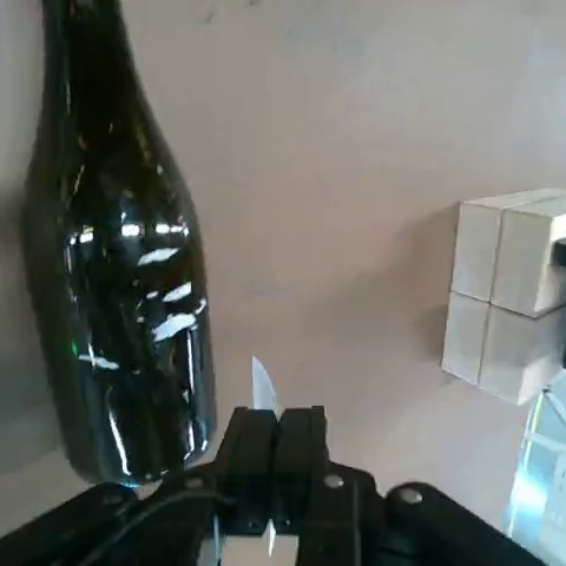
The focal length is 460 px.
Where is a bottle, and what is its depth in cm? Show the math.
Location: (122, 283)
Endpoints: (23, 251), (198, 229)
Span in pixels = √((198 - 23)² + (251 - 229)²) = 176 px
True span ≈ 7.9 cm
Distance = focal length × true span / span in pixels = 460 × 7.9 / 176 = 20.6 cm
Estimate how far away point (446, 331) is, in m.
0.522
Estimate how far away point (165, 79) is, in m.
0.263
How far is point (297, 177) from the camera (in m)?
0.339
